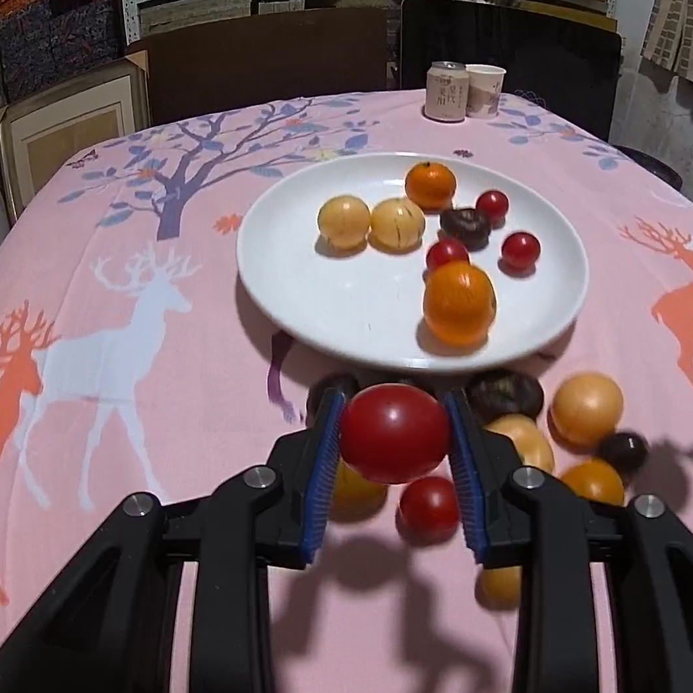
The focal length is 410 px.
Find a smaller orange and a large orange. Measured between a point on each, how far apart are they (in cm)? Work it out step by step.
Smaller orange: at (431, 184), depth ≈ 33.8 cm
Large orange: at (459, 302), depth ≈ 21.7 cm
Gap in the image plane ≈ 10.1 cm
Depth gap = 33.8 - 21.7 = 12.1 cm
Distance = √(gap in the image plane² + depth gap²) = √(10.1² + 12.1²) = 15.8 cm
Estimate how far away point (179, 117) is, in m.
1.121
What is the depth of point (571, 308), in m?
0.237
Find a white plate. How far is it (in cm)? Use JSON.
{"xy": [331, 302], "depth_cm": 26.8}
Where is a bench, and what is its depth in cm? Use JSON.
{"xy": [134, 237], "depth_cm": 32.6}
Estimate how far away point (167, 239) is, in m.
0.324
